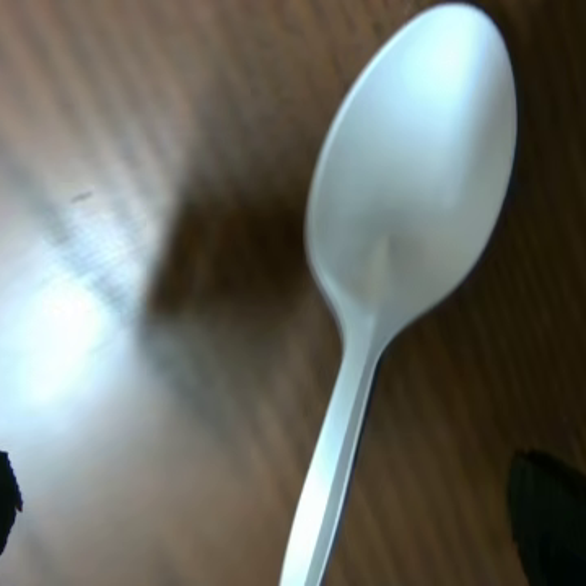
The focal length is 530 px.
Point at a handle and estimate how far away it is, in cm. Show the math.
Position in the image: (318, 518)
Edge pixels: (313, 457), (352, 467)
Size in pixels = √((352 - 313)² + (467 - 457)²) = 40 px
True size ≈ 1.1 cm
Depth = focal length × true size / size in pixels = 530 × 1.1 / 40 = 14.6 cm
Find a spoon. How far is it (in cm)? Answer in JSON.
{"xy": [411, 178], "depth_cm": 10.3}
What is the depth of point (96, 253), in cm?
12.2
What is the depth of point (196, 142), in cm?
11.3
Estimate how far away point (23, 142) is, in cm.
11.5
